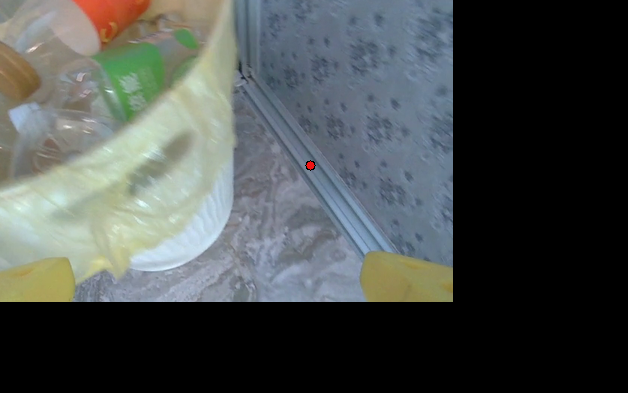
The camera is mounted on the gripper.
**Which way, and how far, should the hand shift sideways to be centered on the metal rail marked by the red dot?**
Right: 0.148 meters.

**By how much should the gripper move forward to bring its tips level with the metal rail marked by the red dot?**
Approximately 0.329 meters.

